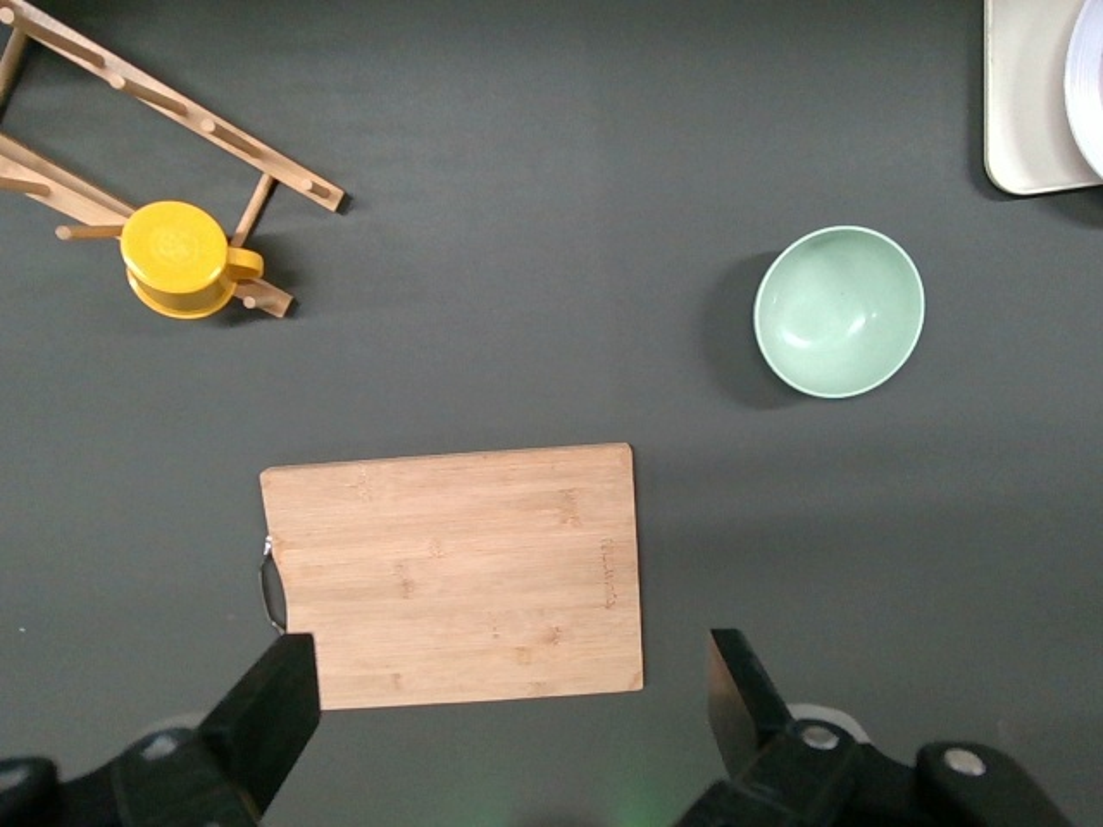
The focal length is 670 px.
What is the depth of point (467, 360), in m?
0.59
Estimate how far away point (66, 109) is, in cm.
54.4
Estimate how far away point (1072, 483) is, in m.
0.61
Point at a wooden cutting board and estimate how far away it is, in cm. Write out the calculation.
Pixel: (454, 578)
Opposite edges: (285, 589), (636, 566)
Apparent size = √((636 − 285)² + (589 − 566)²) = 352 px
Actual size ≈ 32.4 cm
Depth = focal length × actual size / apparent size = 670 × 32.4 / 352 = 61.7 cm
